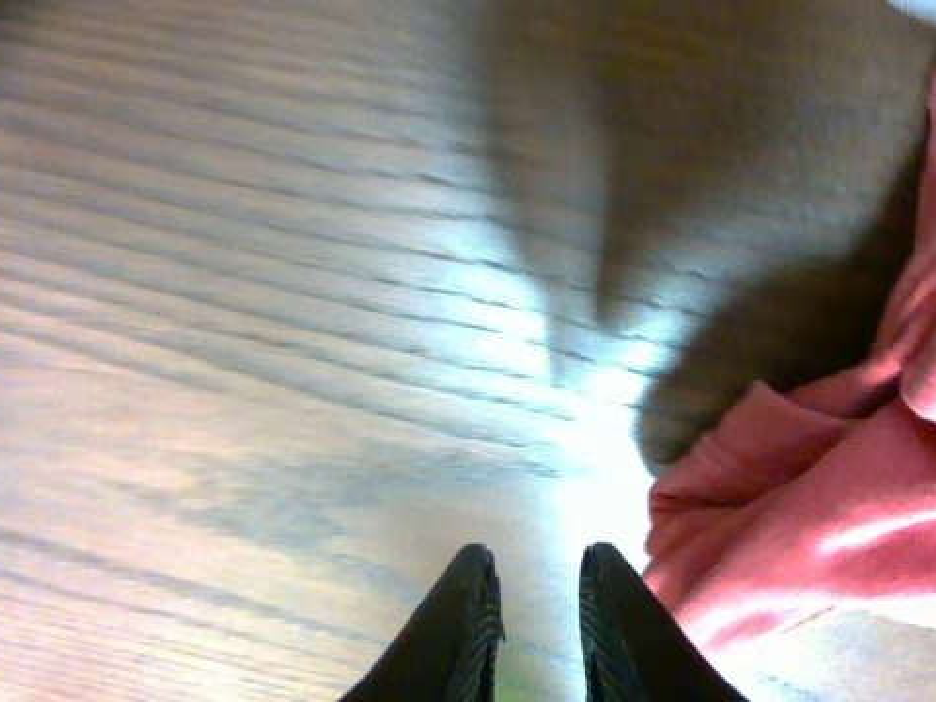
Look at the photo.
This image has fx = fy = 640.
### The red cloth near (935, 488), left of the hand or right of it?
right

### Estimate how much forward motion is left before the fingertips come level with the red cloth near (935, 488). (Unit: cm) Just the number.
0.9

